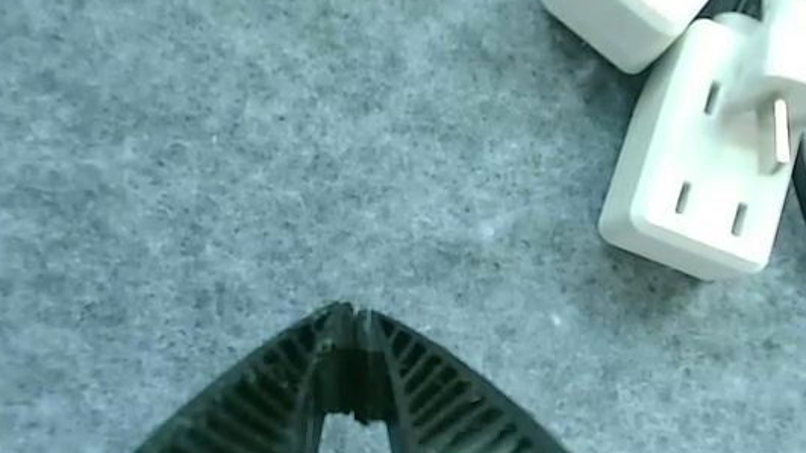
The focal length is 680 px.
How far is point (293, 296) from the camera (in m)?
0.14
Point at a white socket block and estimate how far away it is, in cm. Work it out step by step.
Pixel: (694, 205)
Endpoints: (675, 267), (752, 20)
Apparent size = sqrt((752 - 675)^2 + (267 - 20)^2) = 259 px
Physical size ≈ 5.4 cm
Depth = focal length * physical size / apparent size = 680 * 5.4 / 259 = 14.2 cm
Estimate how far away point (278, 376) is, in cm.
10.5
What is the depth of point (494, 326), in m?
0.14
